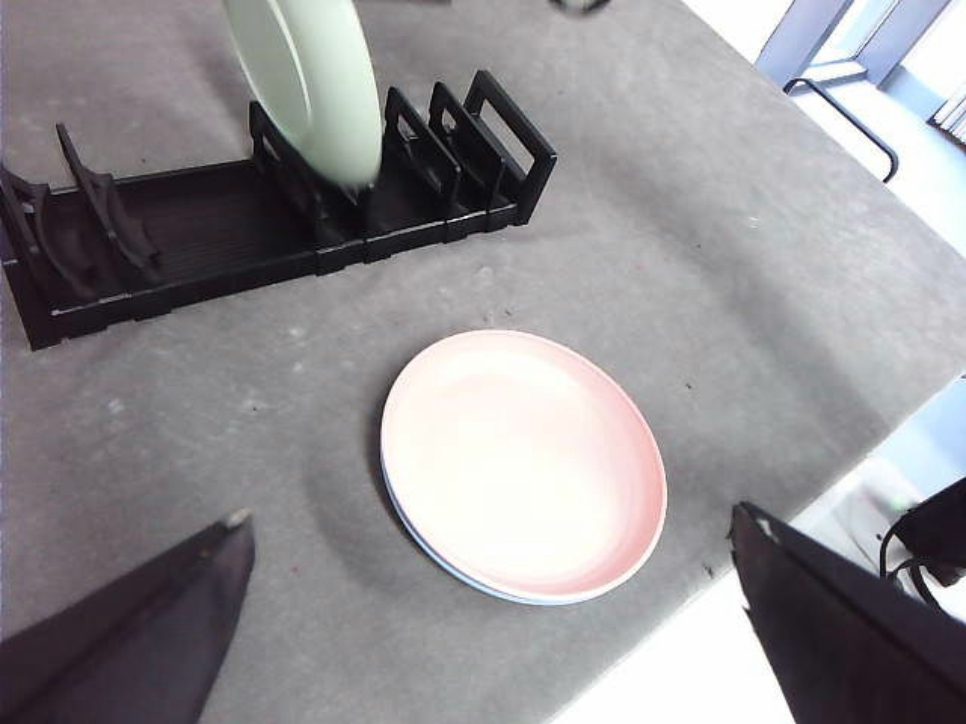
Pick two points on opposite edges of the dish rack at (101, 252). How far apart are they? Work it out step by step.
Real span ≈ 13.3 cm
Edge pixels: (251, 104), (296, 277)
Span in pixels = √((296 − 251)² + (277 − 104)²) = 179 px
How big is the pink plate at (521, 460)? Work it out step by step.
Real span ≈ 20.3 cm
Edge pixels: (394, 383), (649, 553)
Span in pixels = √((649 − 394)² + (553 − 383)²) = 306 px
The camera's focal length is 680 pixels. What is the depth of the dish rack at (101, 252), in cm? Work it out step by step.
Depth = focal length × real span ÷ span in pixels = 680 × 13.3 ÷ 179 = 50.5 cm
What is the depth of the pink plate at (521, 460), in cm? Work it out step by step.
Depth = focal length × real span ÷ span in pixels = 680 × 20.3 ÷ 306 = 45.1 cm
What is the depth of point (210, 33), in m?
0.65
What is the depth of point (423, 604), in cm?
41.0
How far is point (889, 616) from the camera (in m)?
0.08
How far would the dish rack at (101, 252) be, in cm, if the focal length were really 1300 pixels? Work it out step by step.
Depth = focal length × real span ÷ span in pixels = 1300 × 13.3 ÷ 179 = 96.6 cm
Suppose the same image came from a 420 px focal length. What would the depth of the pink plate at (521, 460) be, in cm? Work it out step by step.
Depth = focal length × real span ÷ span in pixels = 420 × 20.3 ÷ 306 = 27.9 cm
